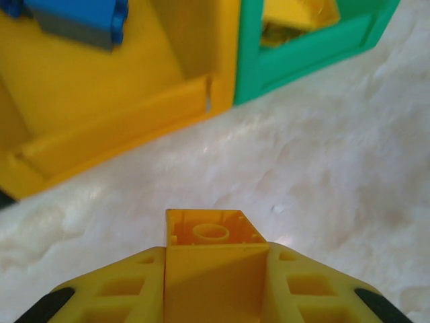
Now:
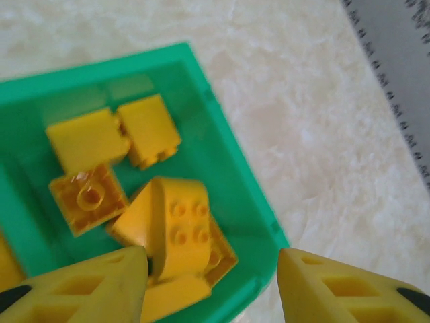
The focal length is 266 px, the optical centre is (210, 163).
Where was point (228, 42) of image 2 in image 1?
out of view
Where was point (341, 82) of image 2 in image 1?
out of view
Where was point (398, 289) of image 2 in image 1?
on the gripper
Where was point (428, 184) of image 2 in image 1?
out of view
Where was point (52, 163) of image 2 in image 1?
out of view
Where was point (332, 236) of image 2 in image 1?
out of view
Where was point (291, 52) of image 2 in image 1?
out of view
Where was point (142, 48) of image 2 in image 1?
out of view
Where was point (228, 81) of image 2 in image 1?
out of view
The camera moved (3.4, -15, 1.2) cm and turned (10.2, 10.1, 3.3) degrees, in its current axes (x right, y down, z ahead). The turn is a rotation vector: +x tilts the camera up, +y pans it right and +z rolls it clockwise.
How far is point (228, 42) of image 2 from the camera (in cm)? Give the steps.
In image 1: out of view, so can't triangulate
Depth ≈ 27.3 cm
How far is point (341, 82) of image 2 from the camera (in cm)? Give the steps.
In image 1: out of view, so can't triangulate
Depth ≈ 34.7 cm
